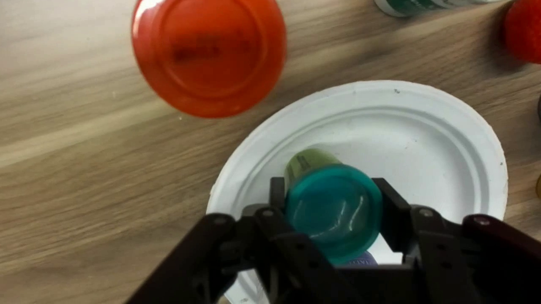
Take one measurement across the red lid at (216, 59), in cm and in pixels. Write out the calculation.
True size ≈ 4.3 cm
Edges: (135, 59), (285, 59)
Apparent size = 285 − 135 = 150 px
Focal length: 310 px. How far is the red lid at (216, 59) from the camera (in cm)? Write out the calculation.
Distance from the camera = focal length × true size ÷ apparent size = 310 × 4.3 ÷ 150 = 8.9 cm
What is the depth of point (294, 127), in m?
0.189
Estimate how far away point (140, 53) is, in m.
0.087
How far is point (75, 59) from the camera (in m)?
0.183
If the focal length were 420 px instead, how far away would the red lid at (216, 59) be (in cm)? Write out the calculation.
Distance from the camera = focal length × true size ÷ apparent size = 420 × 4.3 ÷ 150 = 12.0 cm
